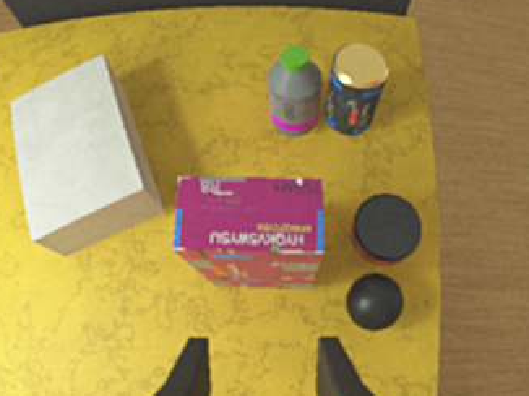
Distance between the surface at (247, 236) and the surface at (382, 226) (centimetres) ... 22.3 centimetres
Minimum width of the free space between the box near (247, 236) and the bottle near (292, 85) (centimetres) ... 14.4 centimetres
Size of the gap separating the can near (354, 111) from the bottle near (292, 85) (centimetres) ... 1.0 centimetres
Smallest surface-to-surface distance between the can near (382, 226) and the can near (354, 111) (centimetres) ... 9.5 centimetres
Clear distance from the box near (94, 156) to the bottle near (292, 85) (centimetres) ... 17.8 centimetres
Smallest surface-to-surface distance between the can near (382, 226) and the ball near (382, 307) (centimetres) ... 1.6 centimetres
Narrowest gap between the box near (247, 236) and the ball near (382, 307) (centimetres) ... 4.1 centimetres
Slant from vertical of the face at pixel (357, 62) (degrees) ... 90°
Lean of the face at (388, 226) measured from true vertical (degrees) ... 90°
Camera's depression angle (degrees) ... 70°
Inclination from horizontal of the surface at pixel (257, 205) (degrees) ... 0°
